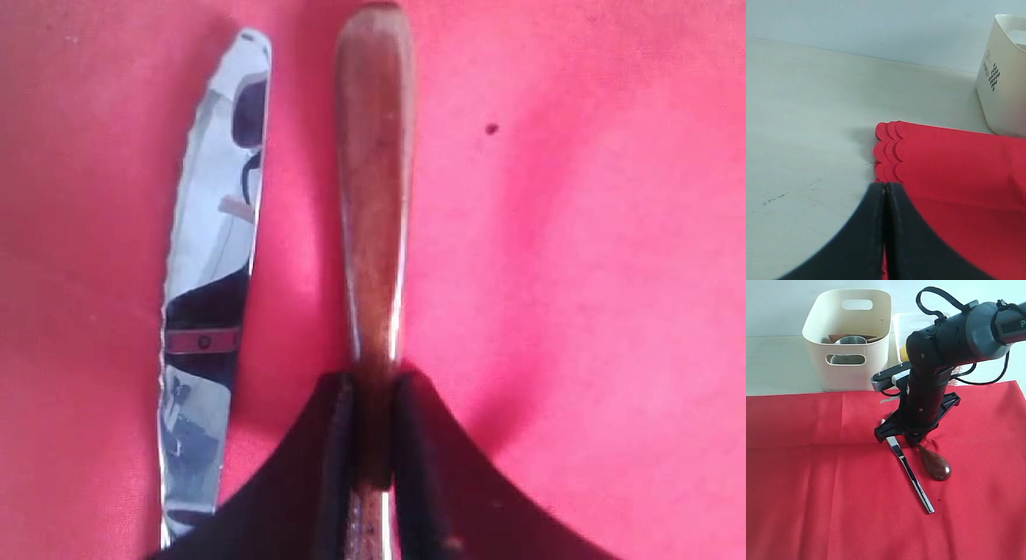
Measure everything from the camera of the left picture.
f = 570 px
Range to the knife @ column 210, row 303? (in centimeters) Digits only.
11.2
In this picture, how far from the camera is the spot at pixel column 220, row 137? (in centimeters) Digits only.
10.5
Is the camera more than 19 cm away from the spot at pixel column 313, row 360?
No.
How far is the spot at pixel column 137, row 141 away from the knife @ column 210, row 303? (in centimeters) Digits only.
3.3
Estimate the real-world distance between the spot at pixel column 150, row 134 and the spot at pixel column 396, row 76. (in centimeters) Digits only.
4.6
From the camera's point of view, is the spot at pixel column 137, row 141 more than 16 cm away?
No.
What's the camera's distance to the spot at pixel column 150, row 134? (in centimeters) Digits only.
10.5
